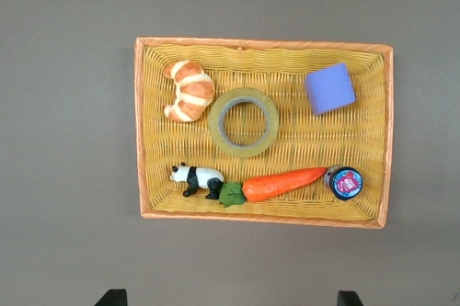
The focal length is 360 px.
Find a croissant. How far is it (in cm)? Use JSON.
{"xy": [195, 88], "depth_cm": 55.3}
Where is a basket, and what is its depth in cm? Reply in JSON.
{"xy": [350, 136], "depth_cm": 59.7}
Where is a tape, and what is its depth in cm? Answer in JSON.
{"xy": [238, 96], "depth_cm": 56.9}
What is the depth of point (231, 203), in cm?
58.7
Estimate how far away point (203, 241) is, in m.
0.633
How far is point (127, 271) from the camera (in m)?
0.644
